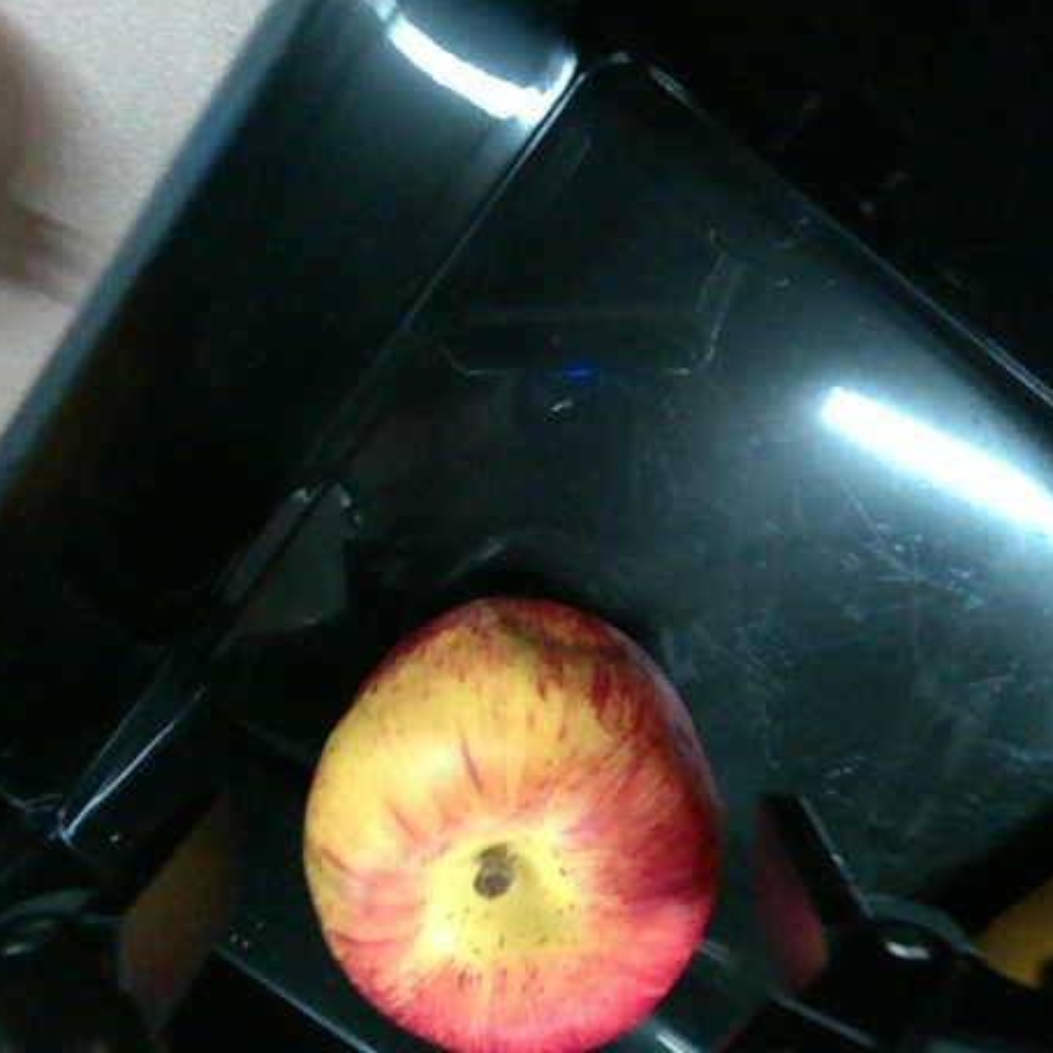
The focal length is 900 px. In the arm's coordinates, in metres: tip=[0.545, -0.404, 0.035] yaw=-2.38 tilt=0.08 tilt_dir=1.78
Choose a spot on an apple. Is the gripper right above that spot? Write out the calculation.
Apple: at (510, 822)
Going straight down, the gripper lands at: (494, 846)
Offset right in the picture ~ 0.005 m
Offset up in the picture ~ 0.020 m
Picture right, in the arm's axes = (cos(yaw), sin(yaw)) = (cos(-2.38), sin(-2.38)) = (-0.724, -0.690)
Picture up, in the arm's axes = (-sin(yaw), cos(yaw)) = (0.690, -0.724)
Move = offset right * picture right + offset up * picture up = 0.005 * (-0.724, -0.690) + 0.020 * (0.690, -0.724) = (0.010, -0.018) m
Goal = tip + move = (0.545, -0.404) + (0.010, -0.018) = (0.555, -0.422) m
Length of the move = sqrt(0.010**2 + (-0.018)**2) = 0.021 m
Lined up (within 0.02 m)? 0.021 >= 0.02, so no
